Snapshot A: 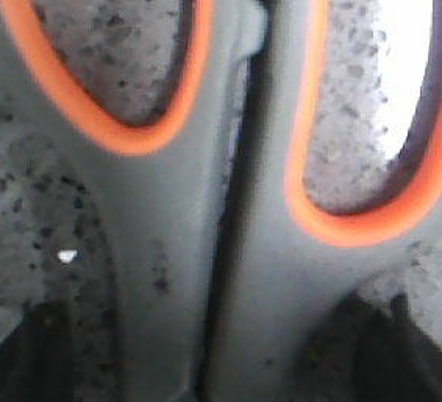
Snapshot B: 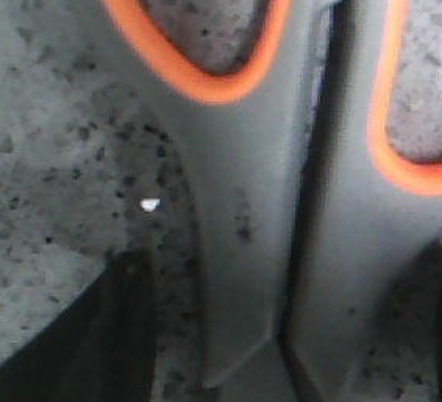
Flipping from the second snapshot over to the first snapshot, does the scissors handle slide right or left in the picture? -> Left
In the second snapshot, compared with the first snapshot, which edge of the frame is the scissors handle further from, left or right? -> Left
